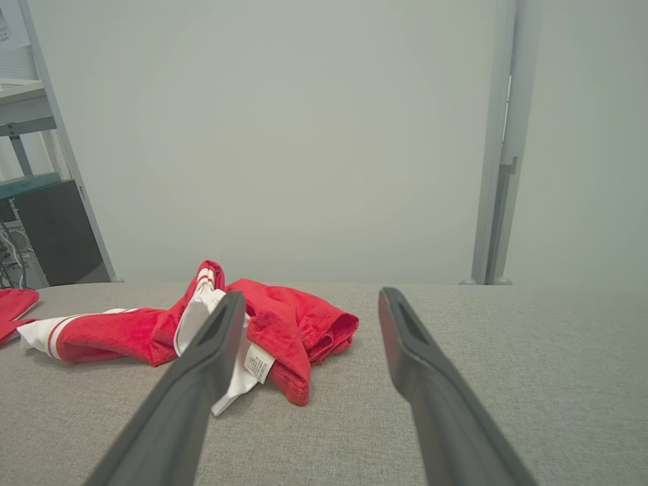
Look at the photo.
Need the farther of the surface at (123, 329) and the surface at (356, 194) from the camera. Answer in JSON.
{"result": "surface at (356, 194)"}
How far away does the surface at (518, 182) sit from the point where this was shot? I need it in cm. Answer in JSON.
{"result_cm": 67.6}
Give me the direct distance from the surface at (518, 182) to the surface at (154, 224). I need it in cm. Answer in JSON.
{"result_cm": 83.1}
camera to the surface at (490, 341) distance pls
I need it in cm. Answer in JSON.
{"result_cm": 33.2}
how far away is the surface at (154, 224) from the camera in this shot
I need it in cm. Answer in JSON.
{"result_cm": 83.5}
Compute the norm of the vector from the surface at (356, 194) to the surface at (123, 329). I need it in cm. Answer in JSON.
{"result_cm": 52.9}
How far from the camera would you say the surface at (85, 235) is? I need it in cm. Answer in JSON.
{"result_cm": 163.0}
